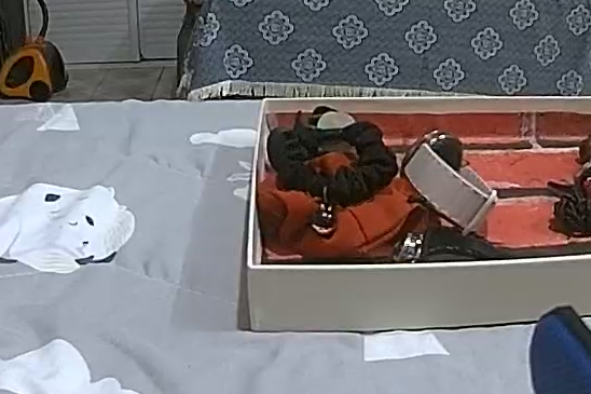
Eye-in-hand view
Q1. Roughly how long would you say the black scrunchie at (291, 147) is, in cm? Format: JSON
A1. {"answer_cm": 7.2}

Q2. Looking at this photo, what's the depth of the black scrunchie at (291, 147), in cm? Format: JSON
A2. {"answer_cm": 35.3}

